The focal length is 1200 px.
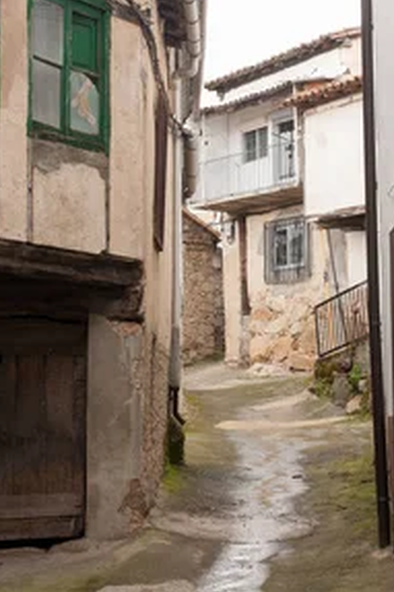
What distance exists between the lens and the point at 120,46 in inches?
449

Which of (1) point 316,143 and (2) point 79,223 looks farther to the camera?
(1) point 316,143

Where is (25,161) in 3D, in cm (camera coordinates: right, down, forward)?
(-143, -112, 1013)

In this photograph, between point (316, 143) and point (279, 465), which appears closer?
point (279, 465)

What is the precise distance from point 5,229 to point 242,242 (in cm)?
2529

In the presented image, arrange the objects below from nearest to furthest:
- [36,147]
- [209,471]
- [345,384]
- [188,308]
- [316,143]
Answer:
[36,147] → [209,471] → [345,384] → [316,143] → [188,308]

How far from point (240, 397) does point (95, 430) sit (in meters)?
15.0

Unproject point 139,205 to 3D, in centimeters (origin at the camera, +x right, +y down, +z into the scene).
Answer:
(-55, -86, 1145)

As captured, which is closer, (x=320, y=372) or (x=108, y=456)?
(x=108, y=456)

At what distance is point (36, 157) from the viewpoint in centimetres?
1026

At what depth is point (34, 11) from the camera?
10366 millimetres

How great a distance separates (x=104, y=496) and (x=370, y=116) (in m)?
4.30

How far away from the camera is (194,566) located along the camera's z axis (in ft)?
34.3

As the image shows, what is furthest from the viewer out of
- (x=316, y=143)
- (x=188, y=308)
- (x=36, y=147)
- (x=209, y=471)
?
(x=188, y=308)

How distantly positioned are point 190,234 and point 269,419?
14647 mm

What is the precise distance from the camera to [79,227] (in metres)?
10.6

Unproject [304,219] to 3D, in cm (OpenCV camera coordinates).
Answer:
(290, -207, 3244)

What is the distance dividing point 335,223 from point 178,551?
1728 centimetres

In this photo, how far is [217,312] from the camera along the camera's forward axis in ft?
119

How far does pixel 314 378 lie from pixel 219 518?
39.3ft

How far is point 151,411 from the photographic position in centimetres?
1248

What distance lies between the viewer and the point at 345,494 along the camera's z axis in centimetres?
1338

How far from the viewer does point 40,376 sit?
11774mm
